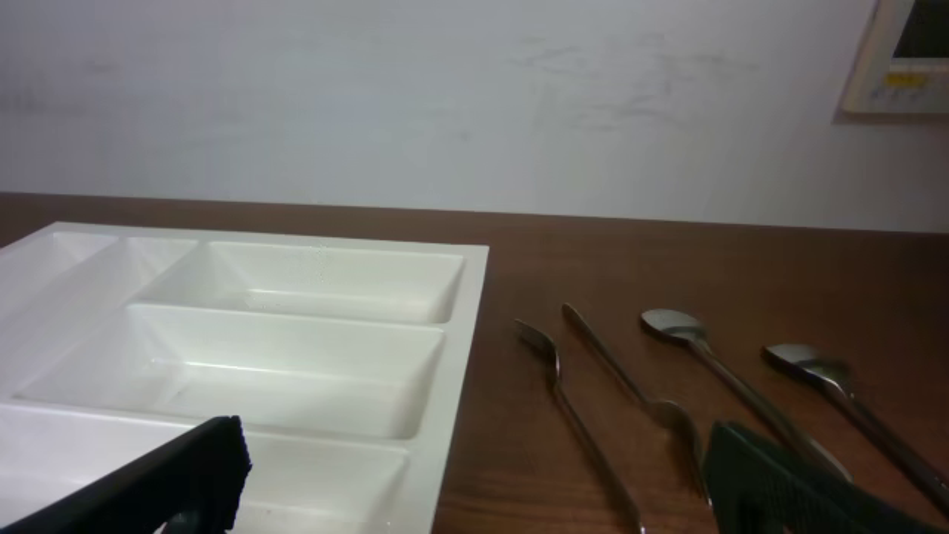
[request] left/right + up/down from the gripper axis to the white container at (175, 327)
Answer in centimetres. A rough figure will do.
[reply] left by 22; down by 12
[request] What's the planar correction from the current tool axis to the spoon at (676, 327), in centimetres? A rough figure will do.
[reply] right by 17; down by 14
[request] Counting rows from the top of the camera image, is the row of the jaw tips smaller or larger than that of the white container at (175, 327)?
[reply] Larger.
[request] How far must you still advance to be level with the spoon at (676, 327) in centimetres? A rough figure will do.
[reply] 27
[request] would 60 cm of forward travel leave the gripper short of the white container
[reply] No.
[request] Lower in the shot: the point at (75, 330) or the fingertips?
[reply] The fingertips.
